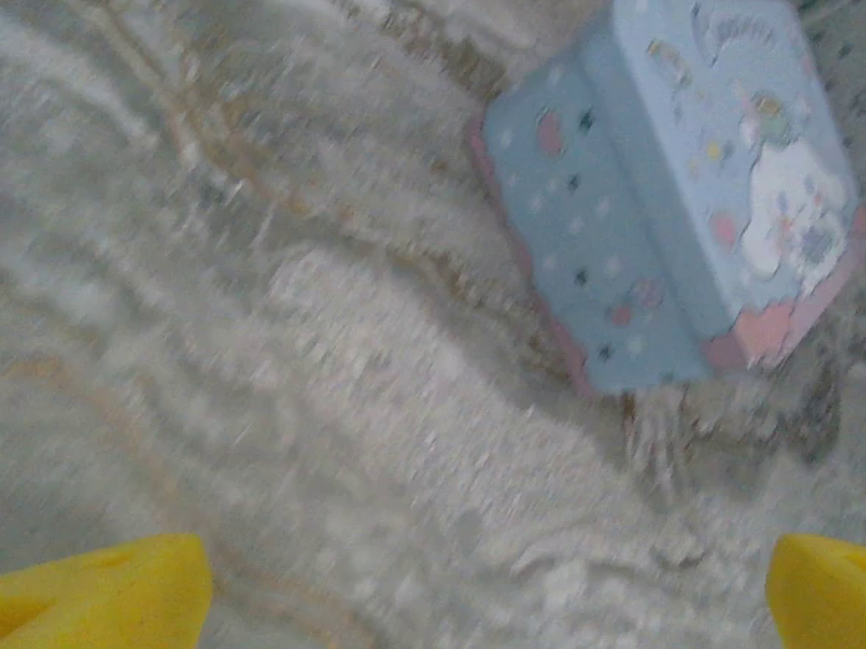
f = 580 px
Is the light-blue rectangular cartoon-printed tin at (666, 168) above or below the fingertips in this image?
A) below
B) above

B

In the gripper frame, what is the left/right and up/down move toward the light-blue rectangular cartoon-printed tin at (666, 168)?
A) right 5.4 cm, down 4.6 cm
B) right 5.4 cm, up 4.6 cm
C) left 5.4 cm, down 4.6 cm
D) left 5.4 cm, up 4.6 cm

B

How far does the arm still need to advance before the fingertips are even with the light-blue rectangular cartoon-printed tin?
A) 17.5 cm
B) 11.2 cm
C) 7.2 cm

B

